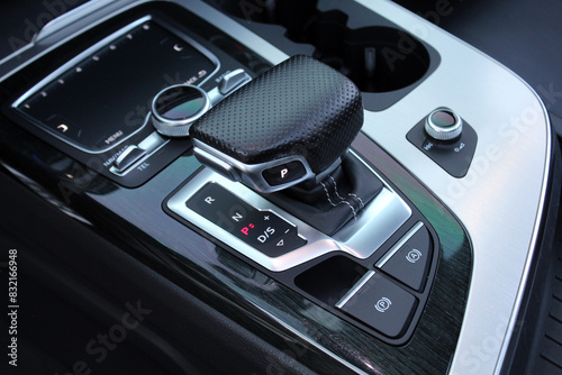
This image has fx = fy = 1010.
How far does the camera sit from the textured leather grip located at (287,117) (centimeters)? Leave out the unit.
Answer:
53.6
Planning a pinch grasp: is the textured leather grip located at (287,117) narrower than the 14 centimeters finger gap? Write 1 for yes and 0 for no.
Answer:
1
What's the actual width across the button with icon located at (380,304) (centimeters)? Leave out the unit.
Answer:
3.7
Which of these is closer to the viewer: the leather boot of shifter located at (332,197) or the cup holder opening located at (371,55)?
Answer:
leather boot of shifter
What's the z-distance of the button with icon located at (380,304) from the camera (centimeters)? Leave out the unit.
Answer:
56.6
